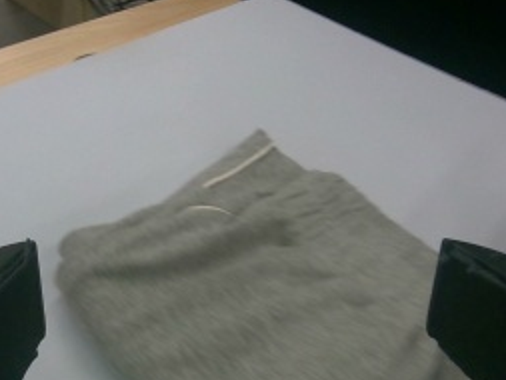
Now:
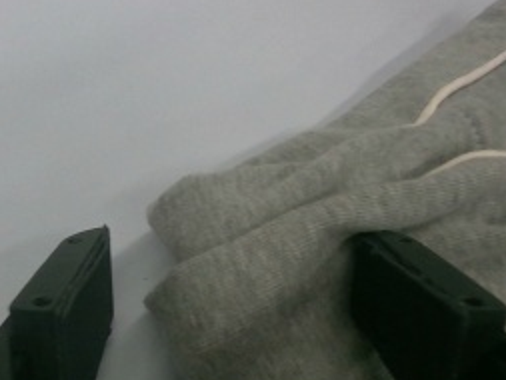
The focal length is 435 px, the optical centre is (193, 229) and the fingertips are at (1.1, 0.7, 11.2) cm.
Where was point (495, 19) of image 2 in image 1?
[243, 148]
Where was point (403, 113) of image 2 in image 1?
[191, 191]
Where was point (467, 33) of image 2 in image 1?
[230, 155]
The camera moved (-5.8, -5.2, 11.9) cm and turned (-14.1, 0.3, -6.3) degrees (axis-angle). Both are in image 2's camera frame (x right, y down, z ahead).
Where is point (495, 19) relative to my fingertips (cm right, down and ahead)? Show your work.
Match in image 1: (243, 148)
Lens distortion: small
Without the rotation = (243, 148) rotated by (14.1, -0.3, 6.3) degrees = (260, 36)
Shift in x = 260 − 495 = -235 px
Pixels from centre = 260 − 193 = 67 px
Depth = (focal length × move right − pixels from centre × move ahead) / shift = (435 × (-5.8) − 67 × 11.9) / (-235) = (-2523 − 797.3) / (-235) = -3320.3 / (-235) = 14.1 cm
Right of the camera = (x − centre x) × depth / focal length = (495 − 193) × 14.1 / 435 = 9.8 cm
Down from the camera = (y − centre y) × depth / focal length = (19 − 229) × 14.1 / 435 = -6.8 cm
Offset = (right, down, depth) − fingertips = (9.8, -6.8, 14.1) − (1.1, 0.7, 11.2) = (8.7, -7.5, 2.9) cm
Between the fingers? no
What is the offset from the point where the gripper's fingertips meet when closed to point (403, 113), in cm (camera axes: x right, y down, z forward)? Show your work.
Match in image 1: (191, 191)
Lens distortion: small
Without the rotation = (191, 191) rotated by (14.1, -0.3, 6.3) degrees = (199, 79)
Shift in x = 199 − 403 = -204 px
Pixels from centre = 199 − 193 = 6 px
Depth = (focal length × move right − pixels from centre × move ahead) / shift = (435 × (-5.8) − 6 × 11.9) / (-204) = (-2523 − 71.4) / (-204) = -2594.4 / (-204) = 12.7 cm
Right of the camera = (x − centre x) × depth / focal length = (403 − 193) × 12.7 / 435 = 6.1 cm
Down from the camera = (y − centre y) × depth / focal length = (113 − 229) × 12.7 / 435 = -3.4 cm
Offset = (right, down, depth) − fingertips = (6.1, -3.4, 12.7) − (1.1, 0.7, 11.2) = (5.0, -4.1, 1.5) cm
Between the fingers? no
